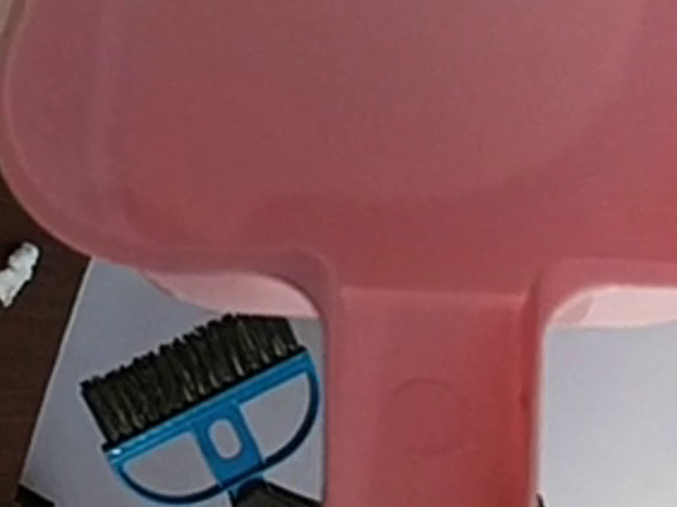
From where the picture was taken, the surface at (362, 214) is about 13.5 centimetres away.
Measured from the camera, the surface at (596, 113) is 13.6 centimetres away.
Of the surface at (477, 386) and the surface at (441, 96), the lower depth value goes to the surface at (477, 386).
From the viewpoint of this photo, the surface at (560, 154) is 13.5 centimetres away.
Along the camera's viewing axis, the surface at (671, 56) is 13.6 centimetres out.
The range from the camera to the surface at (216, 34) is 14.4 centimetres.
